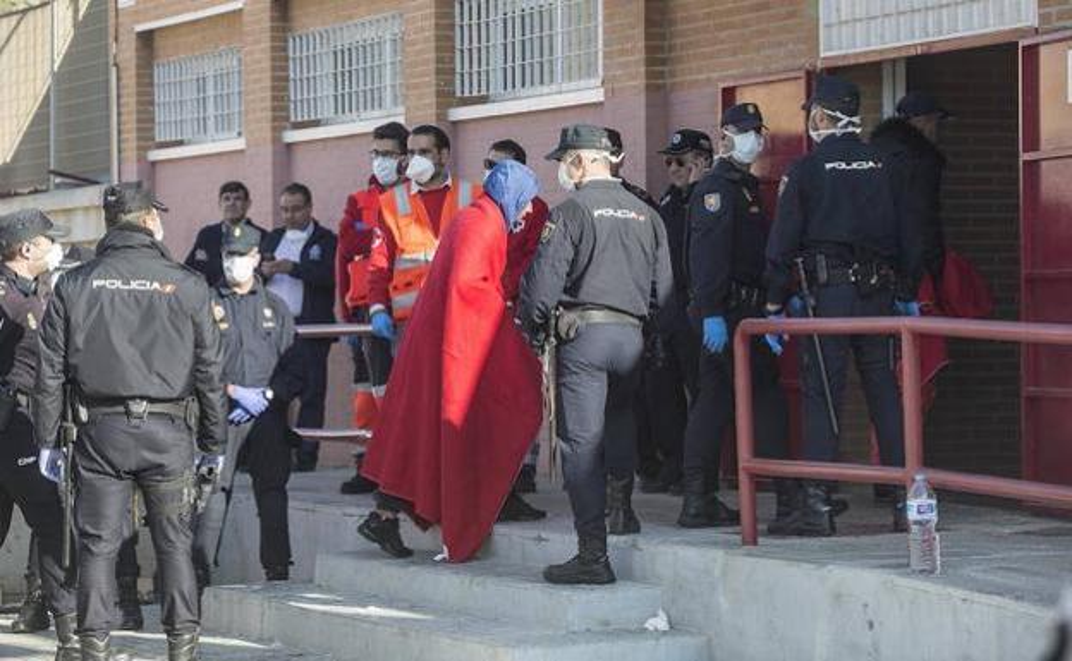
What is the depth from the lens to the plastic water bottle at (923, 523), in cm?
860.2
